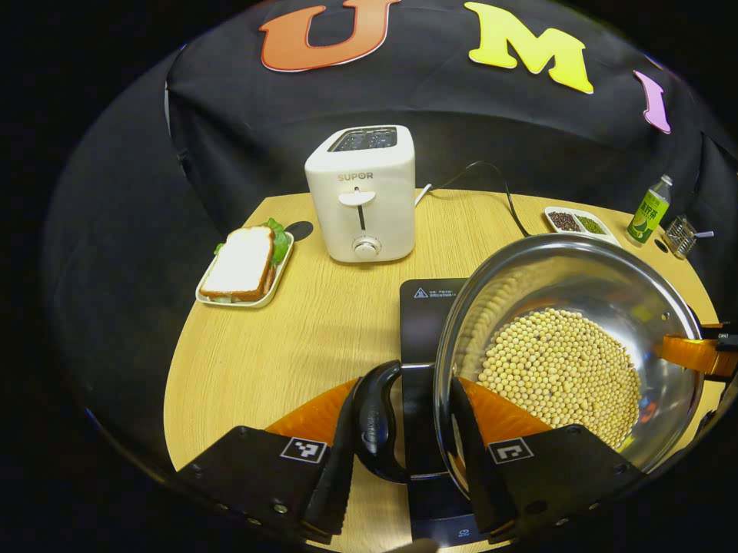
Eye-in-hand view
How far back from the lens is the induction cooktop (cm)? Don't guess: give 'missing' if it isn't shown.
20.8
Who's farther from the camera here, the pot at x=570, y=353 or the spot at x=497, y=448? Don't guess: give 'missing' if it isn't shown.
pot at x=570, y=353
